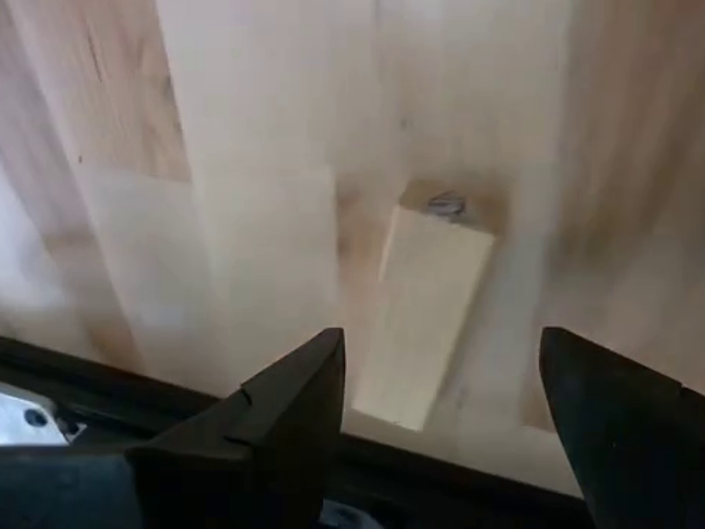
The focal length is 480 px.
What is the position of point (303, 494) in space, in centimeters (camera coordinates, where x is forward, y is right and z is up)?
(7.7, -0.8, -3.7)

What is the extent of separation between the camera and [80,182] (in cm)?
16.9

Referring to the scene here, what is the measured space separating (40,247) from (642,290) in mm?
217

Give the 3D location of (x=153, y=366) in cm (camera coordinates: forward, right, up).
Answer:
(22.9, -9.2, -4.7)

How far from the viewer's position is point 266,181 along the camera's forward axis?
0.139 m

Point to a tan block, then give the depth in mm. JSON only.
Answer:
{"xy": [423, 318], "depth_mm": 125}

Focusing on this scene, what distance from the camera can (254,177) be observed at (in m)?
0.140

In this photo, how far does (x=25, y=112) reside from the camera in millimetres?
158

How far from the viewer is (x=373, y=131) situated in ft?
0.386

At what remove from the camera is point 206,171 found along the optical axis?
0.476 feet

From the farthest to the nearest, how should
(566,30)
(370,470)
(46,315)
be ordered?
(46,315) > (370,470) > (566,30)

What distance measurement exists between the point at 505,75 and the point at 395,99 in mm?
26

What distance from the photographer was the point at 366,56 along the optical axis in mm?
107

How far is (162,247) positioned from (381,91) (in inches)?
4.03

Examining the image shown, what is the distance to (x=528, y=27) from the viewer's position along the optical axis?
0.300 feet

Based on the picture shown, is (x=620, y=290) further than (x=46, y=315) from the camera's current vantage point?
No

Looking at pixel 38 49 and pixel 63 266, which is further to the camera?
pixel 63 266

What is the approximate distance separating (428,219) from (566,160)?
0.034 metres
